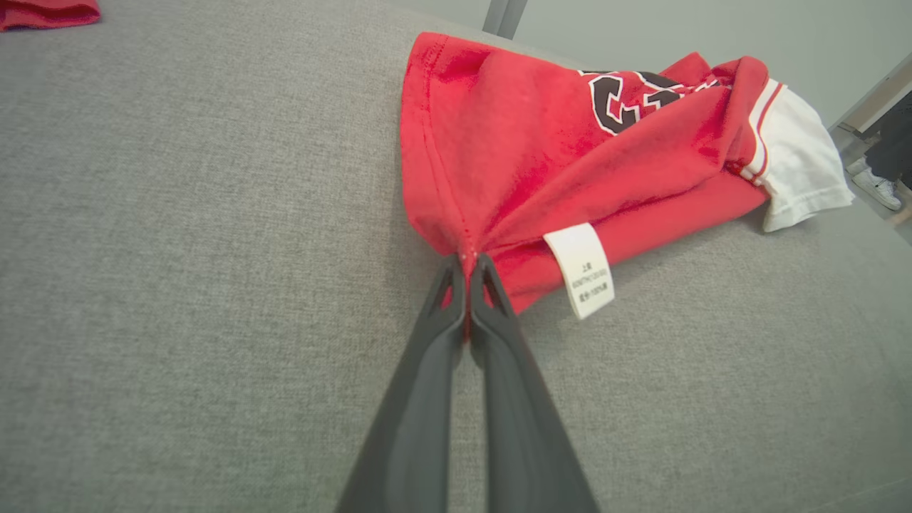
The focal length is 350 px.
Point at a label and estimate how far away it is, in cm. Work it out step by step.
Position in the image: (574, 243)
Edges: (567, 228), (599, 307)
Size in the image = √((599 - 567)² + (307 - 228)²) = 85 px
Actual size ≈ 3.8 cm
Distance = focal length × actual size / size in the image = 350 × 3.8 / 85 = 15.6 cm
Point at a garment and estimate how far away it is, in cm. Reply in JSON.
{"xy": [549, 147], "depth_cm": 20.0}
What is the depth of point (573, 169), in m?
0.178
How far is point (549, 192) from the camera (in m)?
0.167
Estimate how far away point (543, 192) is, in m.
0.165
